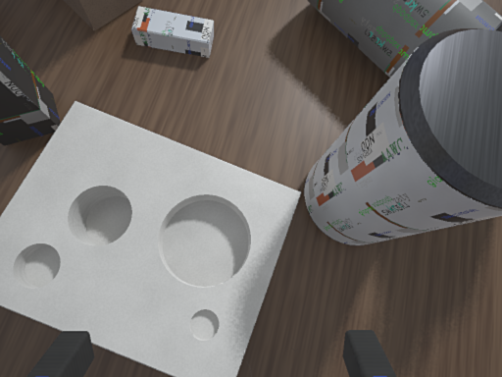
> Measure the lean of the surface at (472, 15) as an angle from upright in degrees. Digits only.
82
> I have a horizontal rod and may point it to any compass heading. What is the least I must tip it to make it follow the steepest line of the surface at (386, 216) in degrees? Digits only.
90
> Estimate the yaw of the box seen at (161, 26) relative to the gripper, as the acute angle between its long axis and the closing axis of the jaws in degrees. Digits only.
8
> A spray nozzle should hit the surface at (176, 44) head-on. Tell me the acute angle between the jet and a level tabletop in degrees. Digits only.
0
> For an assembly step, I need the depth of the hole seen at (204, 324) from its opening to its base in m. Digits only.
0.004
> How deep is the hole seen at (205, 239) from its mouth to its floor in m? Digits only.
0.013
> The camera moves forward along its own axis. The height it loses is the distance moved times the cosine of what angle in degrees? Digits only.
17
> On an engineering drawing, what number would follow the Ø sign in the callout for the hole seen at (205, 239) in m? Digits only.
0.047
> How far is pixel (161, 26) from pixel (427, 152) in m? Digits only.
0.197
